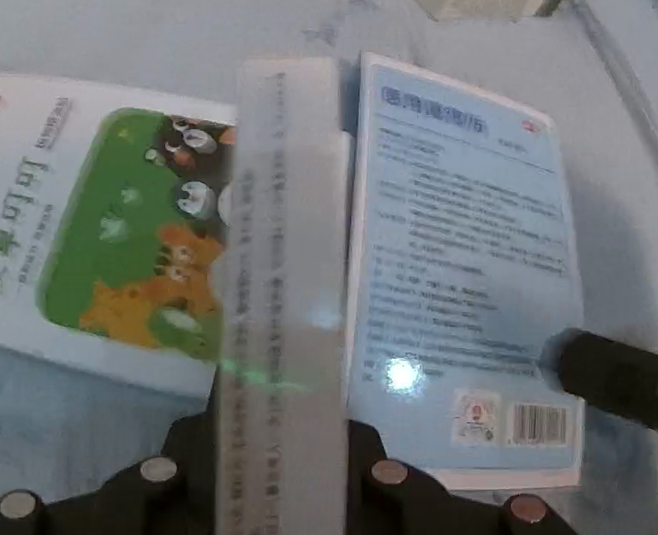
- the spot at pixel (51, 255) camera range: 13 cm
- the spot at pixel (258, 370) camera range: 7 cm
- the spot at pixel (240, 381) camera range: 7 cm
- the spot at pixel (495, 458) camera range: 13 cm
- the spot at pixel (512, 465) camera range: 14 cm
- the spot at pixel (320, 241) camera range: 7 cm
